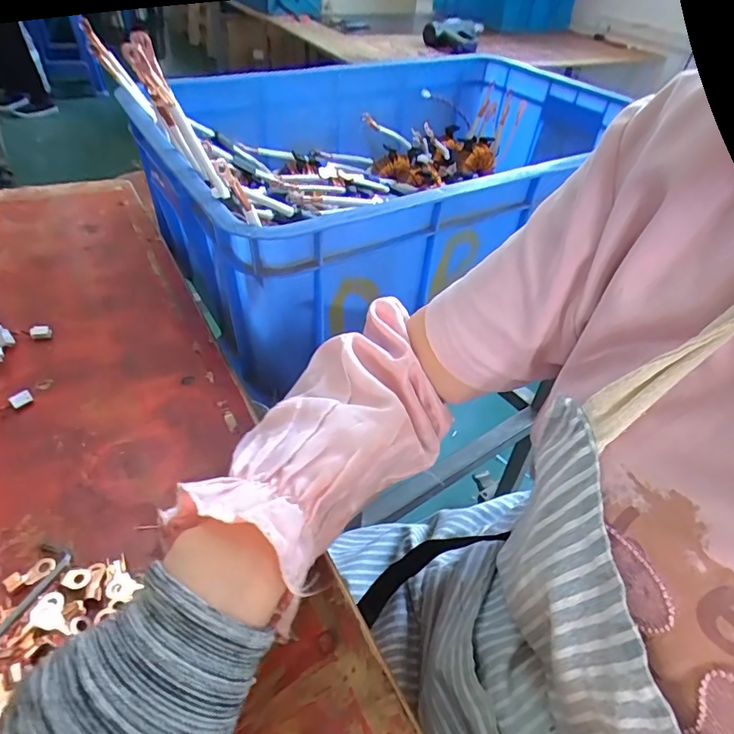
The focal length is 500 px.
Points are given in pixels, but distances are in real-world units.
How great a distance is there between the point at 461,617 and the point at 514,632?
0.05 metres

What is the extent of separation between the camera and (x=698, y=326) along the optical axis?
0.19 meters

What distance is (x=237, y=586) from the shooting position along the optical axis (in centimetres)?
20.7

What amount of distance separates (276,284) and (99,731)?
29.0 cm

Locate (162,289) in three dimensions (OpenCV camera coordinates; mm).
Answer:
(-213, -81, 522)

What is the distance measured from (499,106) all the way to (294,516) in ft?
2.75

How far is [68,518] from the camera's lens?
32.4 cm

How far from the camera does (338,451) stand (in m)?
0.26

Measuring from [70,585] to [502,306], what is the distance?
293mm

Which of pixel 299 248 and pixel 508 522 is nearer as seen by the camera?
pixel 299 248

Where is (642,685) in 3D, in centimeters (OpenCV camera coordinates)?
(9.6, 11.1, 17.5)

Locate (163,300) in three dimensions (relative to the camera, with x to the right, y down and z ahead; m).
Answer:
(-0.206, -0.068, 0.507)

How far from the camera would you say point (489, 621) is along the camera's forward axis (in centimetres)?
35.2

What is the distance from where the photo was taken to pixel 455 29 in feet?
5.35

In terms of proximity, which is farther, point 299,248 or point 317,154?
point 317,154

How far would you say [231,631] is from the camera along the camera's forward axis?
19.5 centimetres

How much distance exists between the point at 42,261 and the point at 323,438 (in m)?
0.47

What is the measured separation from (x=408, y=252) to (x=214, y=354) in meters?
0.20

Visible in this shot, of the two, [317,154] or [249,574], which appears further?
[317,154]

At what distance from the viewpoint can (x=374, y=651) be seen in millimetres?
278

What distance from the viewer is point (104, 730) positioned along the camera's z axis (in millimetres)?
173

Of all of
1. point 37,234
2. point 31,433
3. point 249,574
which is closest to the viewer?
point 249,574

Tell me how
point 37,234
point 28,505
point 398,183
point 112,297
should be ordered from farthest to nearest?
point 398,183 > point 37,234 > point 112,297 > point 28,505
